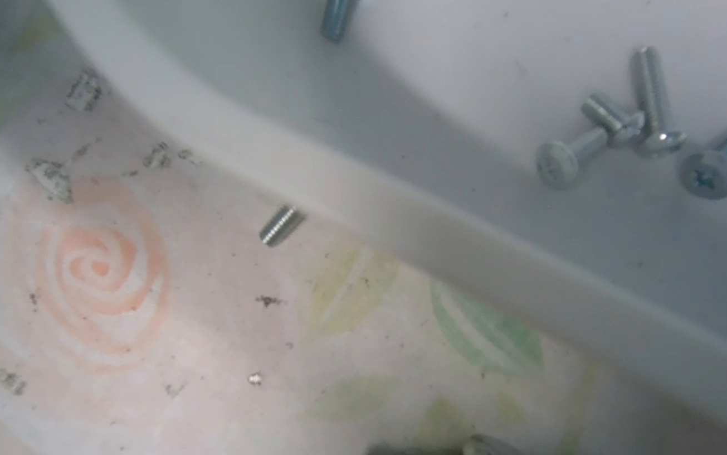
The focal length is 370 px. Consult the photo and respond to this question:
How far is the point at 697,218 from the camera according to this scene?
89 millimetres

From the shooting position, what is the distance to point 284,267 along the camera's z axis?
10.2 centimetres

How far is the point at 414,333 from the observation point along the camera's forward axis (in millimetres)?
96

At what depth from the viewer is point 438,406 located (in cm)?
9.3

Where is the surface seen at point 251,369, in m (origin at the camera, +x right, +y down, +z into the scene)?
(-0.030, 0.036, 0.100)

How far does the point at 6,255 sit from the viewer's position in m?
0.11

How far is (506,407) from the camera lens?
0.09 m

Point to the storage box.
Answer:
(421, 244)

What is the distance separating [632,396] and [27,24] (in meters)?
0.19

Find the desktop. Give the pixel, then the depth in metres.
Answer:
(103,442), 0.103 metres

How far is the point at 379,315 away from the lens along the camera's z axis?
0.10 metres

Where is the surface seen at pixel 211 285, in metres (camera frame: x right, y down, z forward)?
(-0.041, 0.015, 0.104)

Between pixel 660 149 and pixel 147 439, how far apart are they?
0.15 meters

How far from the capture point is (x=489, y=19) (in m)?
0.10

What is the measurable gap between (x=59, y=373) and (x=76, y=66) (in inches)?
3.19

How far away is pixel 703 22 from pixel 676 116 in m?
0.02
